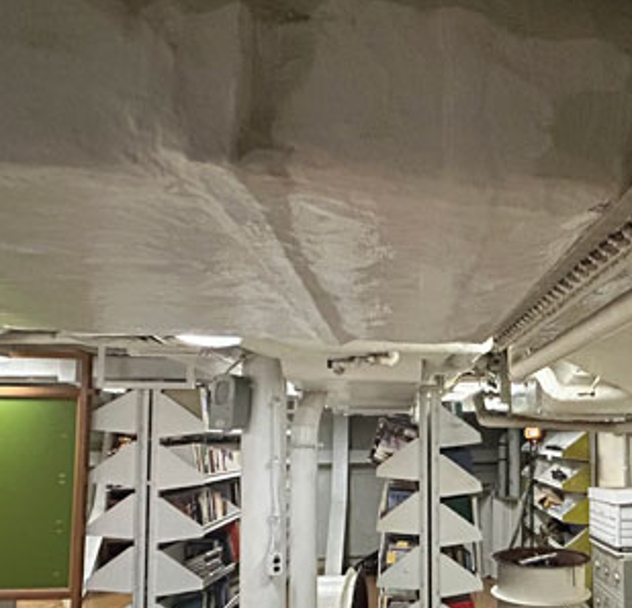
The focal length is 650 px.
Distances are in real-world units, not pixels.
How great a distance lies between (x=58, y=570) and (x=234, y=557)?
7.69 feet

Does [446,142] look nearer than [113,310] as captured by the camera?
Yes

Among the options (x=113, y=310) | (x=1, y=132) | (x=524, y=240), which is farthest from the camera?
(x=113, y=310)

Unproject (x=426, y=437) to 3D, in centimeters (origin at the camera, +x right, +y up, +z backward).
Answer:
(79, -97, -454)

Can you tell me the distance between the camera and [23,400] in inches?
153

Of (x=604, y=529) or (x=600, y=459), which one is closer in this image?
(x=604, y=529)

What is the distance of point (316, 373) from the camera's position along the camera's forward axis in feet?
11.6

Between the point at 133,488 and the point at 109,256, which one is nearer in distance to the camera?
the point at 109,256

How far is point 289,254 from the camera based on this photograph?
3.81 ft

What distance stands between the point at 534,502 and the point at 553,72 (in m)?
8.49

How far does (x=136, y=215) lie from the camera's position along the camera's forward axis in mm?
971

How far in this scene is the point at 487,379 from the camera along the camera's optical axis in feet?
12.6

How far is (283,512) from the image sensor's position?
3.54m

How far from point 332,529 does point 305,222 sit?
351 inches

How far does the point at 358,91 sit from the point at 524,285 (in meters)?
0.68

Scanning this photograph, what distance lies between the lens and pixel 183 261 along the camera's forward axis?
122cm

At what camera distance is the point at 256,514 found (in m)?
3.45

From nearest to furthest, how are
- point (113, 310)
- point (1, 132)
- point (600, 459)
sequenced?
point (1, 132), point (113, 310), point (600, 459)

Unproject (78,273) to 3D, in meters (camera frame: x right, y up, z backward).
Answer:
(-0.46, 0.05, -1.29)

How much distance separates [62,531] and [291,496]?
4.54 feet

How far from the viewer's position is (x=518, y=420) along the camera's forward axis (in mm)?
4571

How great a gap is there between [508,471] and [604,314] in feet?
26.3

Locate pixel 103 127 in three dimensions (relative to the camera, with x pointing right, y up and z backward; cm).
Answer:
(-25, 20, -79)
